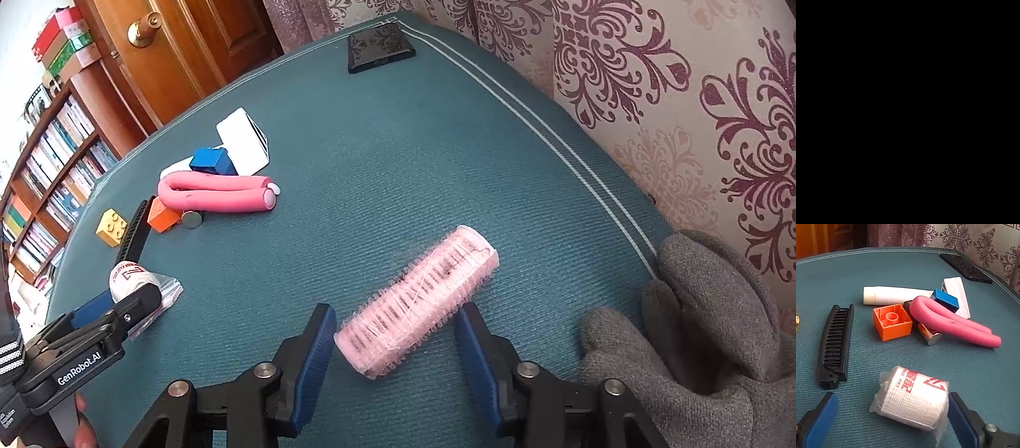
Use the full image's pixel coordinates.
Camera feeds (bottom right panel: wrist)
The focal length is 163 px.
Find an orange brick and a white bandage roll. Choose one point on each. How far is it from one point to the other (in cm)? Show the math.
Orange brick: pixel (892, 322), depth ≈ 15.9 cm
White bandage roll: pixel (912, 403), depth ≈ 9.6 cm
Difference across the image ≈ 6.2 cm
Depth difference = 15.9 − 9.6 = 6.3 cm
Straight-line distance = √(difference across the image² + depth difference²) = √(6.2² + 6.3²) = 8.8 cm
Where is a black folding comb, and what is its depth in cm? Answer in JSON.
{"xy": [836, 345], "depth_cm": 14.2}
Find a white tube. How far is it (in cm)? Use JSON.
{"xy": [894, 294], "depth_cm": 19.1}
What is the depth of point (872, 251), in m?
0.371
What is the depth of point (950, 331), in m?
0.153
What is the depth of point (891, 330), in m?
0.154
